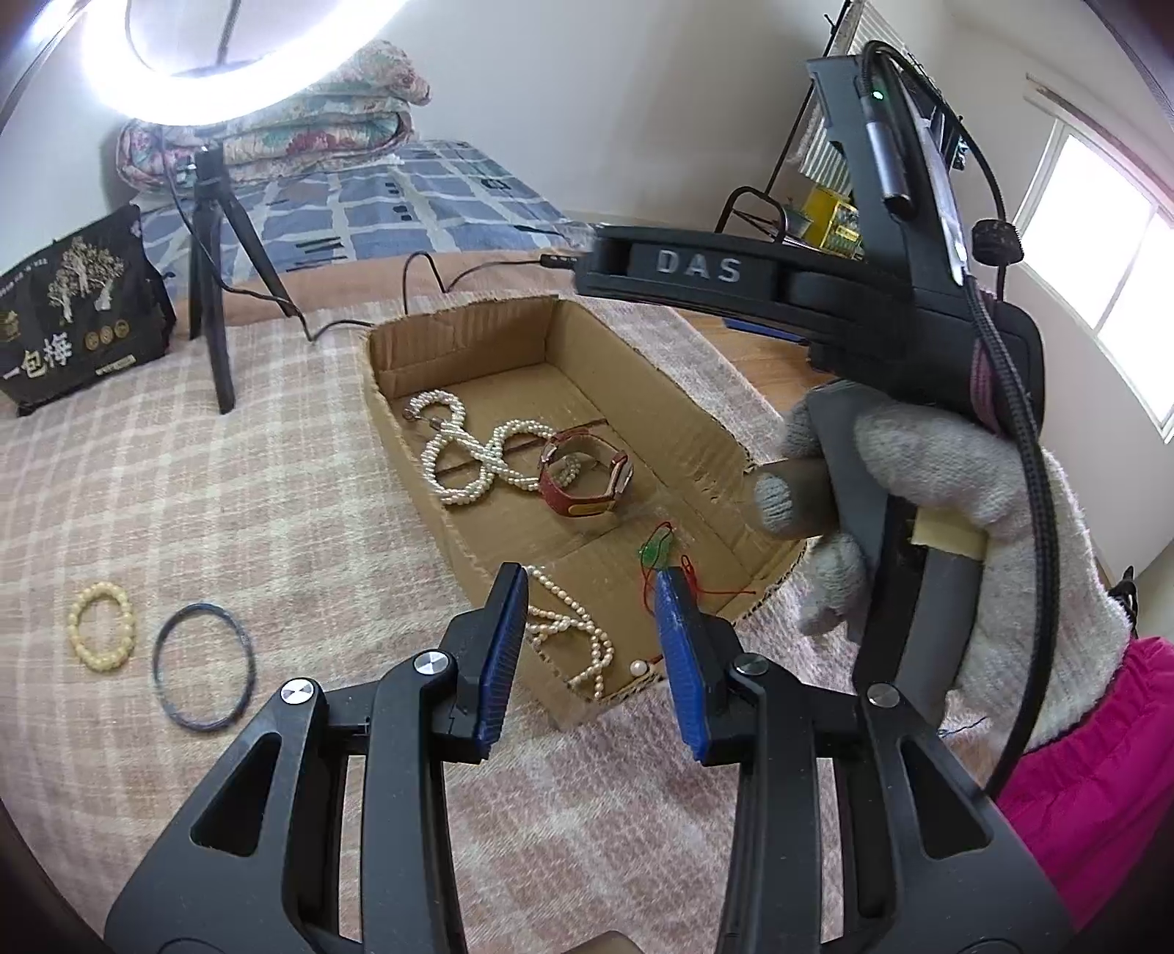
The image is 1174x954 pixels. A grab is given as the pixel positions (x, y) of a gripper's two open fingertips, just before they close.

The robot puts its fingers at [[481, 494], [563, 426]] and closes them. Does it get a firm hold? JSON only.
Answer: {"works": false, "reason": "slips"}

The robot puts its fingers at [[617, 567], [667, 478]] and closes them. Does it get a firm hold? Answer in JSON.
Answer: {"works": false, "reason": "misses"}

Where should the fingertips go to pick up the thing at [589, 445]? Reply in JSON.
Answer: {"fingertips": [[522, 466], [638, 503]]}

